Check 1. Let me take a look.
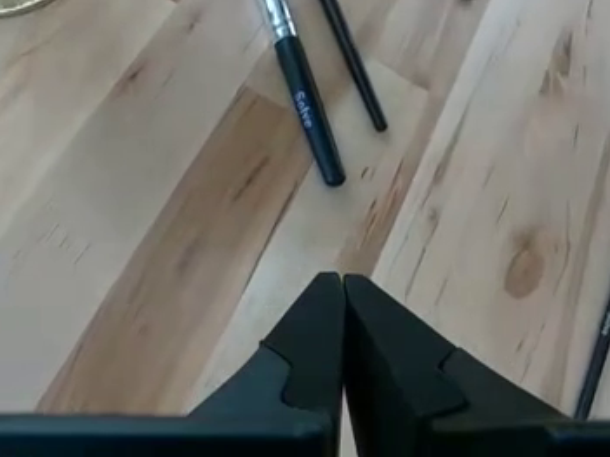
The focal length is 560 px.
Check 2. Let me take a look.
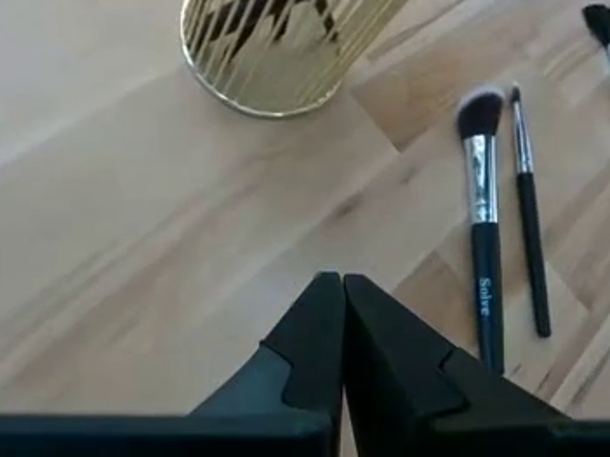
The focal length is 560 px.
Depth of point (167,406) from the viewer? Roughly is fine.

20 centimetres

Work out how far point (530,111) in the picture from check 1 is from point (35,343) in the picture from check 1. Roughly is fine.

25 centimetres

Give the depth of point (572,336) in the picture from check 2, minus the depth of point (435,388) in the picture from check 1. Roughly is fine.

21 centimetres

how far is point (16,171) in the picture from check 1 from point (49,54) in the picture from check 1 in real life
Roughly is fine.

5 centimetres

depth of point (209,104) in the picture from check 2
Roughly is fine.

24 centimetres

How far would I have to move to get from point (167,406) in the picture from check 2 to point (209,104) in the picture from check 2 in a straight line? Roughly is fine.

12 centimetres

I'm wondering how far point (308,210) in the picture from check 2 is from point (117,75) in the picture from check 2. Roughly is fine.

10 centimetres

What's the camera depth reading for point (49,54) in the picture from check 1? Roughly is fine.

23 centimetres

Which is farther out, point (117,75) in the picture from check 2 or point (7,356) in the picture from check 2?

point (117,75) in the picture from check 2

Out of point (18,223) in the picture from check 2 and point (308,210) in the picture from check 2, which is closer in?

point (18,223) in the picture from check 2

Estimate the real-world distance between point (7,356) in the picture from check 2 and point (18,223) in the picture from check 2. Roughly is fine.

5 centimetres

